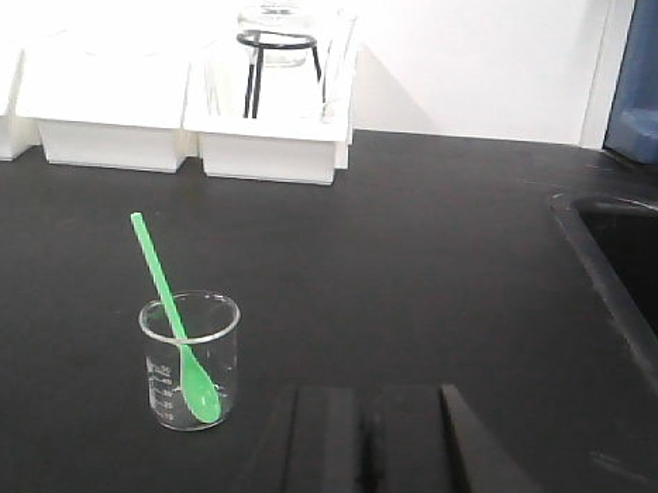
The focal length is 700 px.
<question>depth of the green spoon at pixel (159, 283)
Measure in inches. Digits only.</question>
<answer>14.9</answer>
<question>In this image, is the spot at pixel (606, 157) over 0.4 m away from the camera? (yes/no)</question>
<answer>Yes</answer>
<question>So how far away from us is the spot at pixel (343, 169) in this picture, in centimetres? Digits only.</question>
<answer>74.5</answer>
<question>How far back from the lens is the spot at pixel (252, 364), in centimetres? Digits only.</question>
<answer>42.4</answer>
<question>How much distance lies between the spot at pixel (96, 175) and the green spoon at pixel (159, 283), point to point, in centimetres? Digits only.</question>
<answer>35.3</answer>
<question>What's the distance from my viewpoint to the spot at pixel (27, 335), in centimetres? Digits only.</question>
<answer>44.3</answer>
